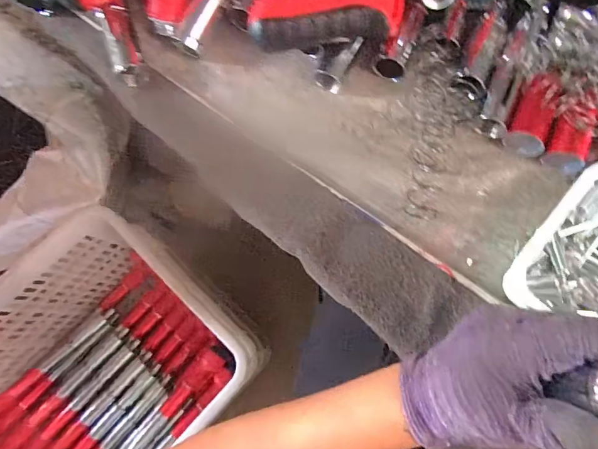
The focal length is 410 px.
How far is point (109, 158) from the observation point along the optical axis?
57.7 cm

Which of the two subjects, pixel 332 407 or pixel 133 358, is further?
pixel 133 358

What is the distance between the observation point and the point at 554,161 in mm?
306

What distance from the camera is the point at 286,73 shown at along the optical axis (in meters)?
0.35

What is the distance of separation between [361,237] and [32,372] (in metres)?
0.82

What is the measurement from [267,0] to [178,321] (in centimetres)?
69.9

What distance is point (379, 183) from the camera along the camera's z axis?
12.67 inches

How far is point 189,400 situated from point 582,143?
2.450 feet

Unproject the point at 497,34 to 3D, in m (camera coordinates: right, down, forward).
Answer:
(0.168, -0.160, 0.325)

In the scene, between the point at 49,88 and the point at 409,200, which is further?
the point at 49,88

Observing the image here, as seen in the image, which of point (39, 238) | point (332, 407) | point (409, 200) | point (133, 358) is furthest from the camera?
point (133, 358)

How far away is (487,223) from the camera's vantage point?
314 mm

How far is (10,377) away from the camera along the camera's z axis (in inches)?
32.89

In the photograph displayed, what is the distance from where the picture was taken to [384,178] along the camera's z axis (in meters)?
0.32

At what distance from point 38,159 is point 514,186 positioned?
570mm

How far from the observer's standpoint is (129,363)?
83.2 cm

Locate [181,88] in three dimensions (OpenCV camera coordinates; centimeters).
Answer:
(-9.9, -11.6, 35.0)

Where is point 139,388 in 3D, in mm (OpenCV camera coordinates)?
(-300, 309, 815)

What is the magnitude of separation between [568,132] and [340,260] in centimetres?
20.1

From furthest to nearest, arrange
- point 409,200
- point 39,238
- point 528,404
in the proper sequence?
point 39,238, point 409,200, point 528,404

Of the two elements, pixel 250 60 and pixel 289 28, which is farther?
pixel 250 60

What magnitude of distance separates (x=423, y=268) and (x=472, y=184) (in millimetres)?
82

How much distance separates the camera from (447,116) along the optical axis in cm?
32.0
